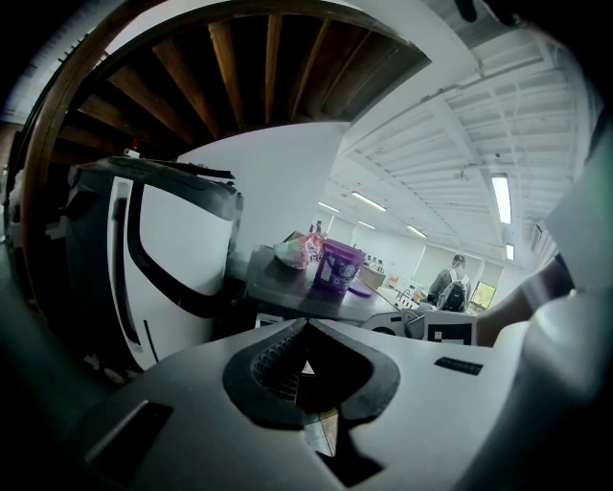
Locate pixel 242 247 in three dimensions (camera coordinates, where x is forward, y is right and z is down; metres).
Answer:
(1.664, -0.738, 0.020)

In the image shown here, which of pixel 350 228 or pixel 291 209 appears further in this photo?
pixel 350 228

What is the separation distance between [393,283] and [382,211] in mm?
2645

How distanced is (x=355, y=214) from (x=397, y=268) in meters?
2.62

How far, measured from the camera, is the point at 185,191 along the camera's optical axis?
0.33 m

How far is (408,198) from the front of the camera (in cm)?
287.3

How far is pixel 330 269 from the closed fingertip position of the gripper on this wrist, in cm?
38.8

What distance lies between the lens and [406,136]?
139.8 centimetres

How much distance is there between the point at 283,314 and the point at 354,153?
2793mm

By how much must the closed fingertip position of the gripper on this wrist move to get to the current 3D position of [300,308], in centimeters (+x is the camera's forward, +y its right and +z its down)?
(21.2, -1.8, 9.1)

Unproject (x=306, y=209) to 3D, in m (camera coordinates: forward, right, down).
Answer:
(1.741, 0.019, -0.449)

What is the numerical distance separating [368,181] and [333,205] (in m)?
1.91

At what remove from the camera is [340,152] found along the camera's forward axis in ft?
7.09

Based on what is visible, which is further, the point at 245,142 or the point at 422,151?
the point at 422,151

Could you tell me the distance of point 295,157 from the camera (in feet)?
5.00

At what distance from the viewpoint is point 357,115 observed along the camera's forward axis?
1.34 m

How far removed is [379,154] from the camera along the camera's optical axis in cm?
207.5

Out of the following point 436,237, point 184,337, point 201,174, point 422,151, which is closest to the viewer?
point 184,337

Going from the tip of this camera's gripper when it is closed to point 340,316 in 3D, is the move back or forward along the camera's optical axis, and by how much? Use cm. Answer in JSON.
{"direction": "forward", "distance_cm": 23.2}

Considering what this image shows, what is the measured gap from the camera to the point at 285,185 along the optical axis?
5.225ft

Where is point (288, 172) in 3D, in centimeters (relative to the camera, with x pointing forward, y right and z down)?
(155.5, -17.9, -85.1)

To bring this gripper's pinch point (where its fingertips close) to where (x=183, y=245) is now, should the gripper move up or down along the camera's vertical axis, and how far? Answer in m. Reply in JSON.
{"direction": "up", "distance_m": 0.054}

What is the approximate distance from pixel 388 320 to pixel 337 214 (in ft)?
17.68

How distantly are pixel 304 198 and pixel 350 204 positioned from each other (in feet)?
11.64

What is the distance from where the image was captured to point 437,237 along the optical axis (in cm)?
394.9

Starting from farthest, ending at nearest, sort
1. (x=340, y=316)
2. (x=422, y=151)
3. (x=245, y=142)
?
(x=422, y=151)
(x=245, y=142)
(x=340, y=316)

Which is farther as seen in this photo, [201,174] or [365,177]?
[365,177]
